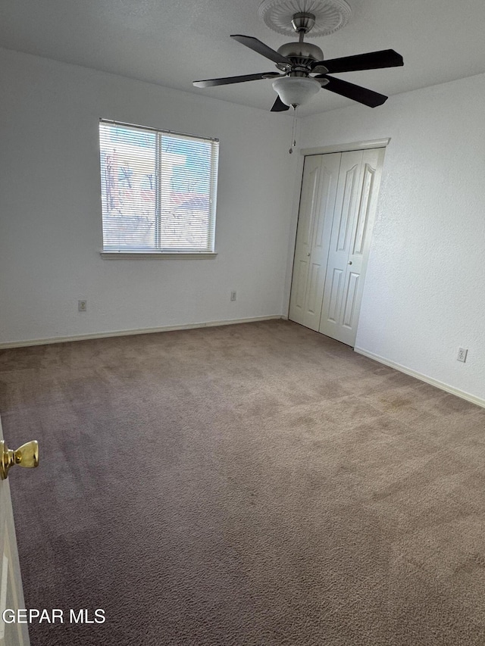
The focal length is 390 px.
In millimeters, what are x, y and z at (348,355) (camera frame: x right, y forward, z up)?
(1131, 4168, -346)

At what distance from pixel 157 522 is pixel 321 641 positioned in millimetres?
836

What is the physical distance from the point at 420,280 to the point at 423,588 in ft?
8.60

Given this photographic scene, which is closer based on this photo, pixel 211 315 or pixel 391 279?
pixel 391 279

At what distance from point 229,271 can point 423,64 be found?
2727 millimetres

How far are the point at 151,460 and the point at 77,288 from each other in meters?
2.31

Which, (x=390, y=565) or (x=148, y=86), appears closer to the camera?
(x=390, y=565)

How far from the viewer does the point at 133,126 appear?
3.83m

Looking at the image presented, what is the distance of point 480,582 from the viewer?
164cm

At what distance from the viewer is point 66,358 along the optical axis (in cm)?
359

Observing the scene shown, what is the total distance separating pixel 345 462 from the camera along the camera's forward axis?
92.8 inches

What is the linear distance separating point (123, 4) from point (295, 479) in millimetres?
2898

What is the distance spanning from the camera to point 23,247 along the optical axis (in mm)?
3580

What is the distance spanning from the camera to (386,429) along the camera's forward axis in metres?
2.75

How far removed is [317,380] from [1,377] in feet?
8.61

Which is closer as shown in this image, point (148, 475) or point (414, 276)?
point (148, 475)

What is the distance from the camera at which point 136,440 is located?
2455 mm

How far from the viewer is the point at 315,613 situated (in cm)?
146

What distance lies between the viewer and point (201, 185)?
4.36 m

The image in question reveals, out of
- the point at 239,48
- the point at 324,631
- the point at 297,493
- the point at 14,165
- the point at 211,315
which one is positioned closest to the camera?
the point at 324,631

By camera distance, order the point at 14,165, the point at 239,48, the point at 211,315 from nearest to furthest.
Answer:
the point at 239,48 → the point at 14,165 → the point at 211,315

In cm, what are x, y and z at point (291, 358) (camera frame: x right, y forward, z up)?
(49, 396, -36)

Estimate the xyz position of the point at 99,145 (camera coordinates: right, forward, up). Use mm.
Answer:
(-1349, 3705, 1681)
